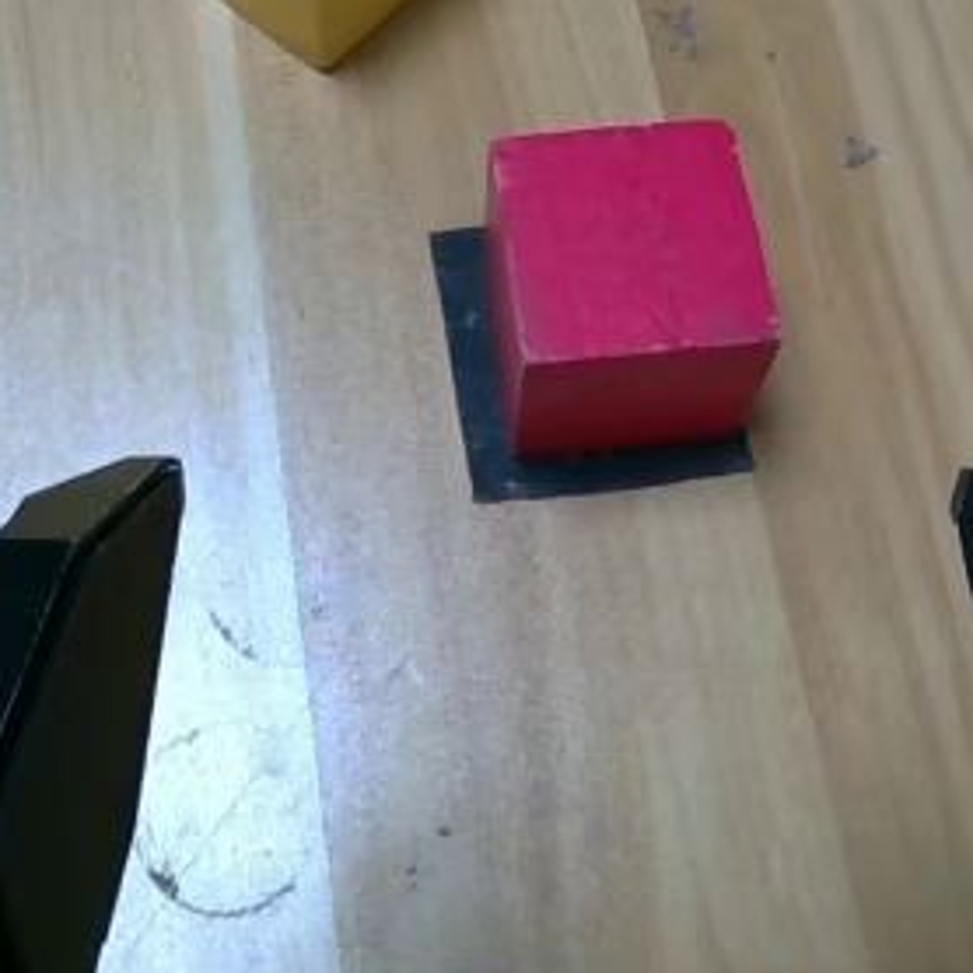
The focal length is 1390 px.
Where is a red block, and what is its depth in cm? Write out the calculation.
Pixel: (631, 295)
Endpoints: (617, 127), (648, 444)
Span in pixels = sqrt((648 - 617)**2 + (444 - 127)**2) = 319 px
Actual span ~ 5.3 cm
Distance = focal length * actual span / span in pixels = 1390 * 5.3 / 319 = 23.1 cm
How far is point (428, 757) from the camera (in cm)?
22.2
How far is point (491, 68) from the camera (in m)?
0.275
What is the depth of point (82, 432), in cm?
24.1
